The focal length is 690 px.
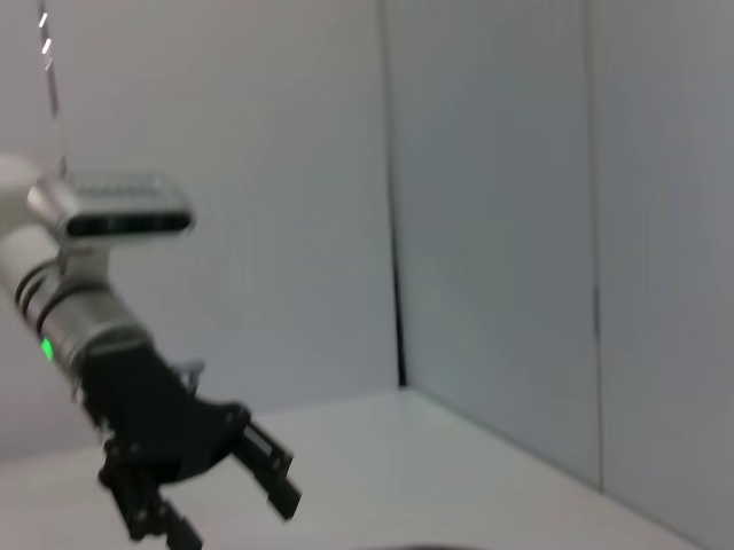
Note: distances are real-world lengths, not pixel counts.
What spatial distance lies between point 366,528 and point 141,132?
504 mm

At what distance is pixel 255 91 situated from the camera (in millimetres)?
849

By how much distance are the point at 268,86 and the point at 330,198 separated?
160 mm

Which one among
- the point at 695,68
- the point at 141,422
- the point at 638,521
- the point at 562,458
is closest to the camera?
the point at 141,422

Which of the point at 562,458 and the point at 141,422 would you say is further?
the point at 562,458

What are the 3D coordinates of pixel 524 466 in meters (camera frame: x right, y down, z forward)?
(0.156, 0.198, 0.726)

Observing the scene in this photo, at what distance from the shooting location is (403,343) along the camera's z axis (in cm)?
100.2

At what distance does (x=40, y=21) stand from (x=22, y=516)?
505 mm

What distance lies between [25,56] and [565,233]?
1.936ft

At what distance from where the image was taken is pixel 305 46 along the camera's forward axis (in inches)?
34.19

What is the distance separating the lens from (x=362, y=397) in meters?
0.960

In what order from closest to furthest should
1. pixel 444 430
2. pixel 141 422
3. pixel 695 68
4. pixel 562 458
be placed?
pixel 141 422, pixel 695 68, pixel 562 458, pixel 444 430

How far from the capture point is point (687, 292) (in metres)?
0.533

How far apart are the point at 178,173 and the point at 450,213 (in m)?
0.327

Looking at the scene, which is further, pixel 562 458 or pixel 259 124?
pixel 259 124

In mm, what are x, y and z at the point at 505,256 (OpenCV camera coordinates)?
(141, -22, 751)

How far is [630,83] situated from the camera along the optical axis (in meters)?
0.558

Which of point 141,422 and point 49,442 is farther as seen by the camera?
point 49,442

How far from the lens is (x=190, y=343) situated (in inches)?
34.16

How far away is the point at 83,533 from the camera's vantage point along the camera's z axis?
60.9 centimetres

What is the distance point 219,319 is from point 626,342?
1.629ft

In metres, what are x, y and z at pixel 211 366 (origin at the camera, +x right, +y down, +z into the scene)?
(-0.207, 0.114, 0.884)

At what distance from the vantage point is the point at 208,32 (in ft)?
2.680
